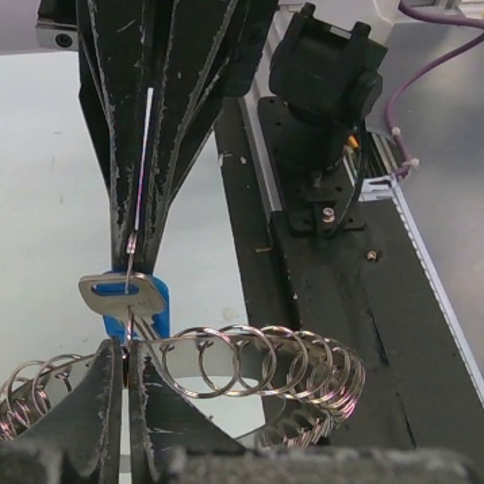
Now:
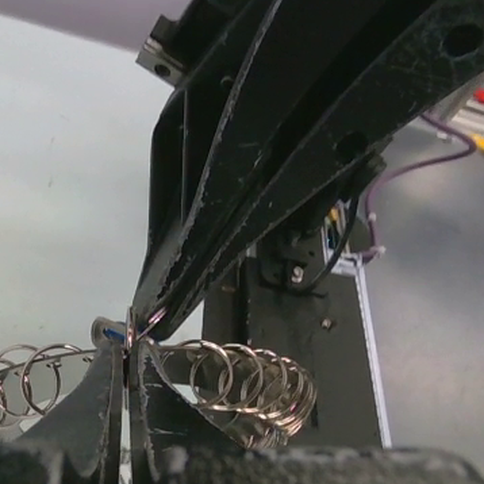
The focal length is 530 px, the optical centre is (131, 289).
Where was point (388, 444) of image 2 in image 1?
[470, 363]
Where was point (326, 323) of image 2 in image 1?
[372, 255]
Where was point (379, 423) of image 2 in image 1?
[456, 343]
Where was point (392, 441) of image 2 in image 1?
[475, 355]
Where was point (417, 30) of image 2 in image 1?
moved
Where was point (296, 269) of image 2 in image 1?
[326, 210]
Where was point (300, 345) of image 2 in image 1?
[349, 285]
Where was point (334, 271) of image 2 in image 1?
[366, 198]
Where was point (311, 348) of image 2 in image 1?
[362, 285]
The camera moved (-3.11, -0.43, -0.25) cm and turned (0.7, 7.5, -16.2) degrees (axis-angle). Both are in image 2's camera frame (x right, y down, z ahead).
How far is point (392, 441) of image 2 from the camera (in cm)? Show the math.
In image 1: (475, 355)
Lens distortion: small
With the camera's turn undone = (475, 355) rotated by (-0.7, -7.5, 16.2) degrees = (355, 435)
Shift in x = 355 - 392 = -37 px
Pixels from centre = 355 - 131 = 224 px
Depth = (focal length * move right - pixels from centre * move ahead) / shift = (530 * (-3.11) - 224 * (-0.25)) / (-37) = (-1648.3 - (-56)) / (-37) = -1592.3 / (-37) = 43.0 cm
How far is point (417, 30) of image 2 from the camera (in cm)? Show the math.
In image 1: it moved, so can't triangulate
Depth: about 10.9 cm
